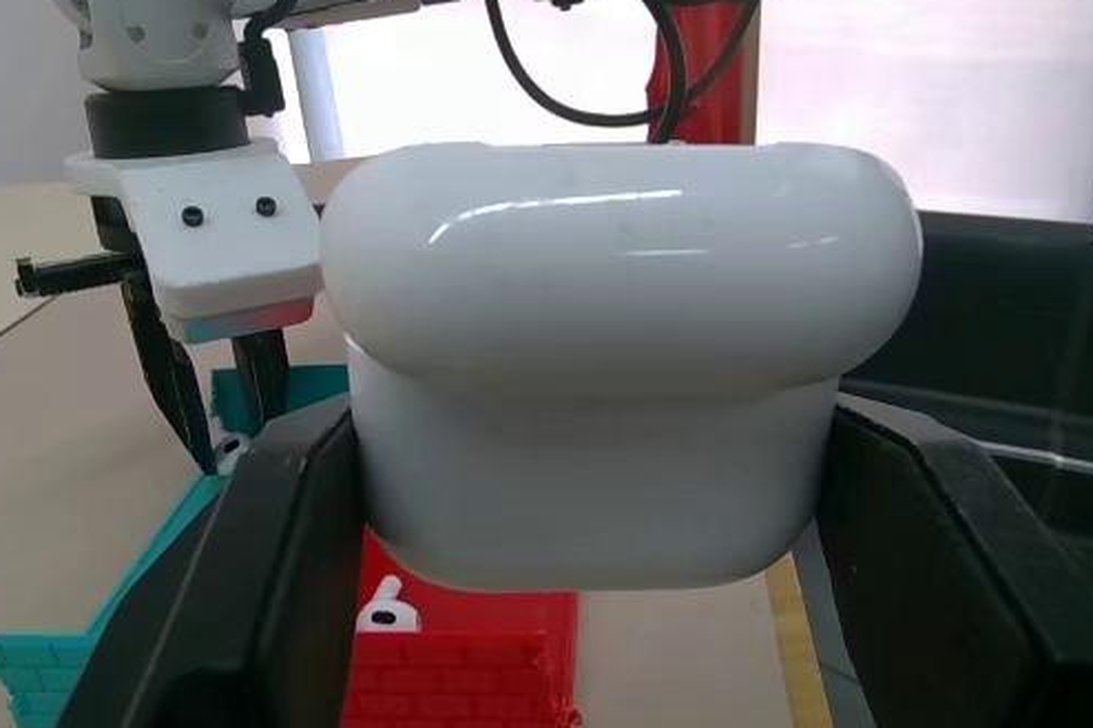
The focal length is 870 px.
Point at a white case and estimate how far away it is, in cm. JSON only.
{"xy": [618, 361], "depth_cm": 7.6}
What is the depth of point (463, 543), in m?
0.092
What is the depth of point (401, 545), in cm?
9.3
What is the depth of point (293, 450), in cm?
8.2
